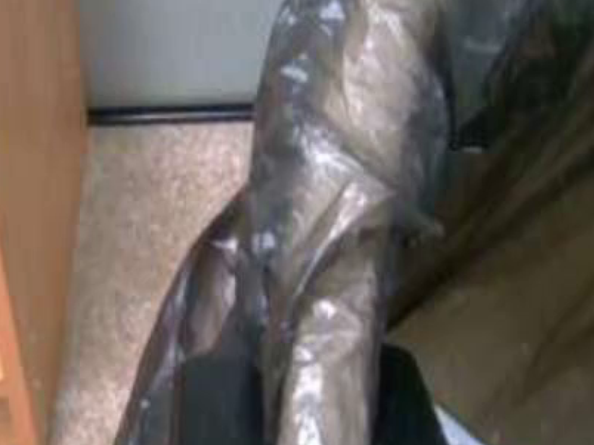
Q: Along the viewing direction, how far away is the point at (8, 206) in m? Just the number.
A: 0.389
Q: Give me the range from the camera to the point at (488, 98). I need it in m. Just the number.
A: 0.136
Q: What is the distance between the camera and the point at (305, 255) in m? Just the number.
A: 0.116
Q: Find the distance between the point at (294, 231) and the camera. I need it in m. Just the number.
A: 0.117
Q: which of the point at (313, 362) and the point at (87, 39) does the camera see from farther away
A: point at (87, 39)
